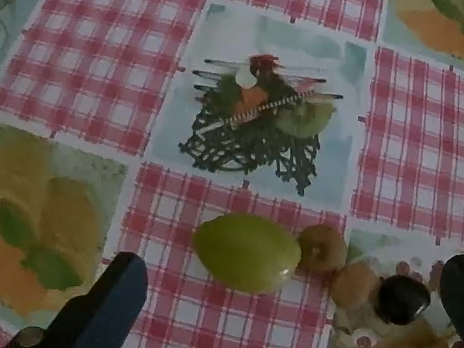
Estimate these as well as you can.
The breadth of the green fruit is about 4.9 centimeters.
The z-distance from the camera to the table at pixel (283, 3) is 26.0 centimeters.
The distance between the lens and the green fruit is 17.3 centimeters.
